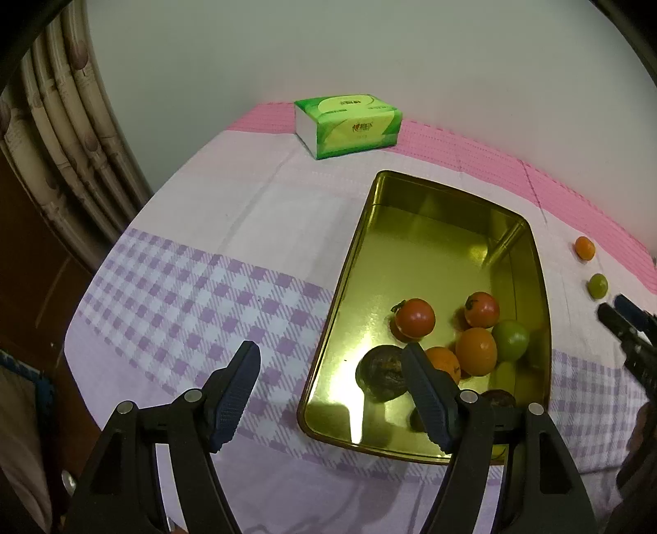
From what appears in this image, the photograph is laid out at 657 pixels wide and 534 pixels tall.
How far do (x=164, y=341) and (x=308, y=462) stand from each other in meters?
0.156

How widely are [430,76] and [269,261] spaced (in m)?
0.418

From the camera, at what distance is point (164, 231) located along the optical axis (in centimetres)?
25.0

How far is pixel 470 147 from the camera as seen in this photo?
1.177ft

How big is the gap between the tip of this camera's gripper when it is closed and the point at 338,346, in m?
0.060

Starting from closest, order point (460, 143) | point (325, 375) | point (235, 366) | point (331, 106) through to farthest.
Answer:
point (235, 366) → point (325, 375) → point (331, 106) → point (460, 143)

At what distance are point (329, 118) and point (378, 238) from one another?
0.563 ft

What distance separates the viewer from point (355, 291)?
211 millimetres

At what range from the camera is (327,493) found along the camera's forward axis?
0.131 m

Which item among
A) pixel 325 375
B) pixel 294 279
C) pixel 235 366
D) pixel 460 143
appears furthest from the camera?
pixel 460 143

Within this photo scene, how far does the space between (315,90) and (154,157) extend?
2.186ft

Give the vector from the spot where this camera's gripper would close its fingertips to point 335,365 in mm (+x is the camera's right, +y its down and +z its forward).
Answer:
(4, 30, 49)

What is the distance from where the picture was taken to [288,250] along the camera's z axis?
233 millimetres

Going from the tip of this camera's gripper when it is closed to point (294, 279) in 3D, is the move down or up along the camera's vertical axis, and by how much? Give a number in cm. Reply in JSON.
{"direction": "up", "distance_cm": 3.3}

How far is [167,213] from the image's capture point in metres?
0.266

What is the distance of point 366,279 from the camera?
0.713 feet

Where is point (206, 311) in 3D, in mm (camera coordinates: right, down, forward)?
(-107, 29, 201)

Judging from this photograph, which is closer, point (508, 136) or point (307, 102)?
point (307, 102)

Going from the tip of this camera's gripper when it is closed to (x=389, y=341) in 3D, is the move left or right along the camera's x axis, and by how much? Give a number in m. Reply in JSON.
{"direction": "right", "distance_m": 0.047}

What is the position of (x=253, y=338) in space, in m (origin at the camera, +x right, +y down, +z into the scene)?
(-0.060, 0.048, 0.189)

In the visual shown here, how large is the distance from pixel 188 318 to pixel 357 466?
0.183 metres

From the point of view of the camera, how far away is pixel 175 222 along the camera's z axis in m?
0.257

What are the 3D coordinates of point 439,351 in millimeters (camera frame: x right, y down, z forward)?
(76, 51, 159)

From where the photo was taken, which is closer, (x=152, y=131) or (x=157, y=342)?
(x=157, y=342)

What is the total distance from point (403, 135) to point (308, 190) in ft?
0.726

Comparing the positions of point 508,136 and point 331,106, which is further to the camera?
point 508,136

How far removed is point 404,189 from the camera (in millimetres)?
238
